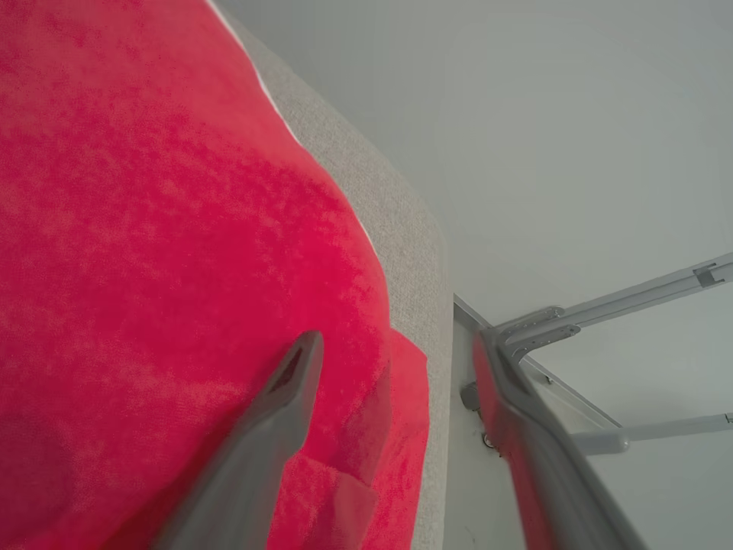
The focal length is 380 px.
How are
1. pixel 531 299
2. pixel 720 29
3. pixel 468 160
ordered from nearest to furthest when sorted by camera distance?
pixel 720 29 < pixel 468 160 < pixel 531 299

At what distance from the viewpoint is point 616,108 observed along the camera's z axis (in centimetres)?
47.9

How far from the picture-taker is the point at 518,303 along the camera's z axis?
2.528 feet

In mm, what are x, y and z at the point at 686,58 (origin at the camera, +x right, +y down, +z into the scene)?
(372, -253, 421)

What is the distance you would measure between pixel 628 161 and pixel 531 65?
0.199 meters

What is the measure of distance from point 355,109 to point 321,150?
354 mm

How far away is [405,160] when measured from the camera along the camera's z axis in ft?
1.991

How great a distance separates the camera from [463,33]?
0.465 meters

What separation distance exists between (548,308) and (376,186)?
60.9 cm

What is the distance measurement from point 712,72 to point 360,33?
42.5 cm

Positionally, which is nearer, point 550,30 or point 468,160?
point 550,30

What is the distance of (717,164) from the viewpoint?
49.1cm

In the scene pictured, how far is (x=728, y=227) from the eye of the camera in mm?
544

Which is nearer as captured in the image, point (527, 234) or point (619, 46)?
point (619, 46)

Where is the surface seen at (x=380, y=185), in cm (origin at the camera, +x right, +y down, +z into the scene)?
(1.1, -6.7, 28.8)

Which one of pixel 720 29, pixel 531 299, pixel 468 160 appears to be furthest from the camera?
pixel 531 299

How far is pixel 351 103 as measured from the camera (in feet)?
1.844

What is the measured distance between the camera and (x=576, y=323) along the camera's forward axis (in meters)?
0.736

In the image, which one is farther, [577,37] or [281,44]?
[281,44]

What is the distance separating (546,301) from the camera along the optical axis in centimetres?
74.5

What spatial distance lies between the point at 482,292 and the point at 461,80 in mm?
415

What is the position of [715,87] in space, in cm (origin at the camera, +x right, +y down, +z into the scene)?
(42.0, -22.8, 43.2)

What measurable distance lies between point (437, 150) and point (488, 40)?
156mm
